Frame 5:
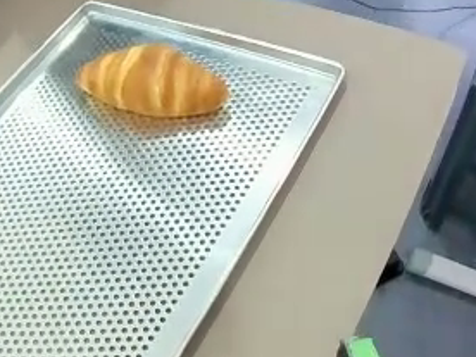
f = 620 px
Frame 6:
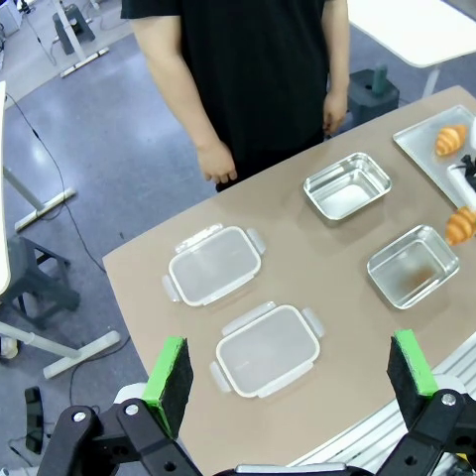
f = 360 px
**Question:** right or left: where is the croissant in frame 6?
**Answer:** Right.

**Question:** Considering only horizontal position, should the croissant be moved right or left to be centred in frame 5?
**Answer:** Right.

